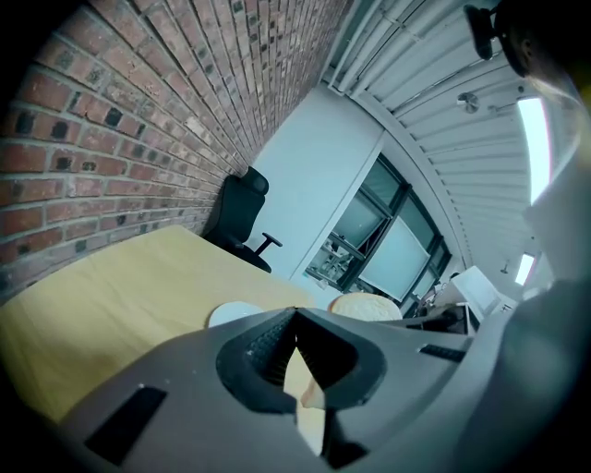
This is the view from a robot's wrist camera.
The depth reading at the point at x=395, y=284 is 8.0ft.
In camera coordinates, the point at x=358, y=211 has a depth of 6.7ft.
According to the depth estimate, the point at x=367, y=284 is 7.6ft from the camera.
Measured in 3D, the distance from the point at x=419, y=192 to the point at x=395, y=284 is 6.1ft.
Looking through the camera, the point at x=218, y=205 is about 3.8ft away.
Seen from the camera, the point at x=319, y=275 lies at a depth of 6.9ft.
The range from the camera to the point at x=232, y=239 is 2.7ft.
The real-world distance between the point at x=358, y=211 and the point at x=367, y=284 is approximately 4.4ft.
